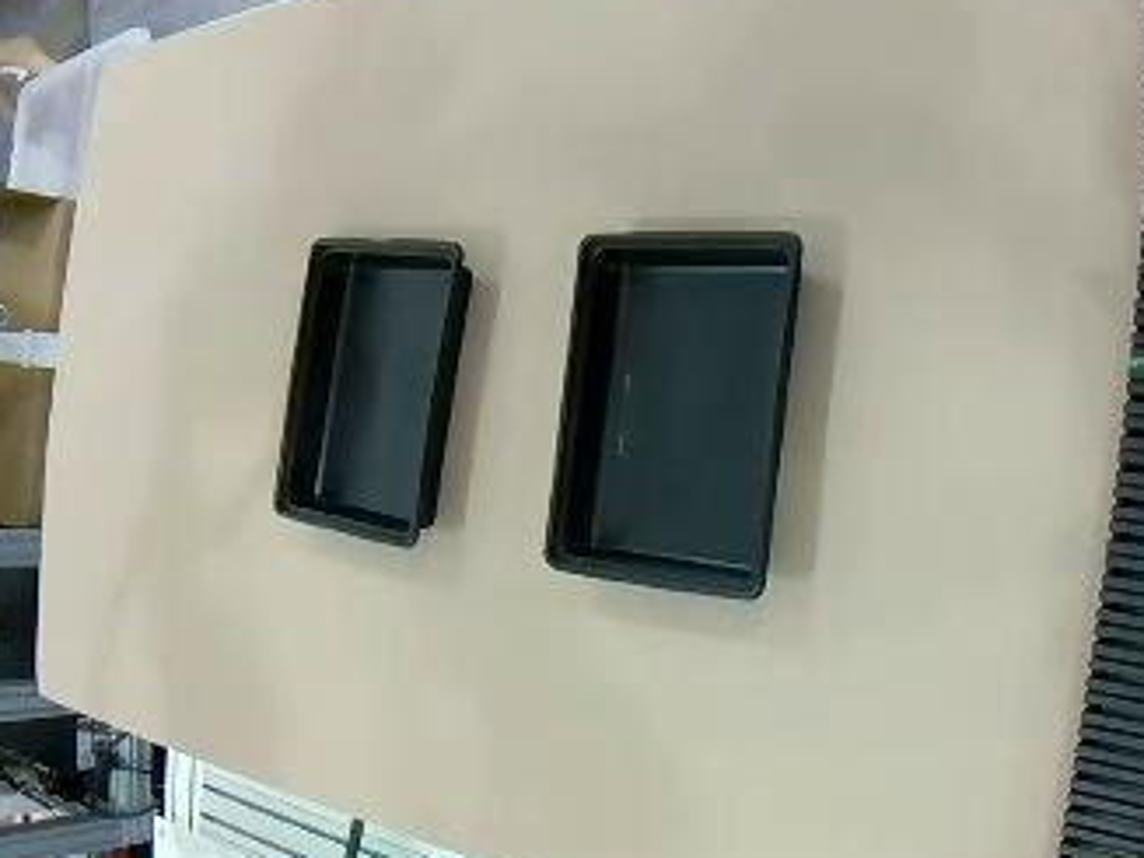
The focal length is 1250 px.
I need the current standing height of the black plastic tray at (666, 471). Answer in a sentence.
I'd say 2.2 cm.
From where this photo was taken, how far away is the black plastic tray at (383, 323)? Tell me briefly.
Estimated at 80.1 cm.
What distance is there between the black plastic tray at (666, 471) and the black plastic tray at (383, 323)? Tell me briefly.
25.0 cm
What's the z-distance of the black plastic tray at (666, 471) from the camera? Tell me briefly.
Somewhere near 69.2 cm.
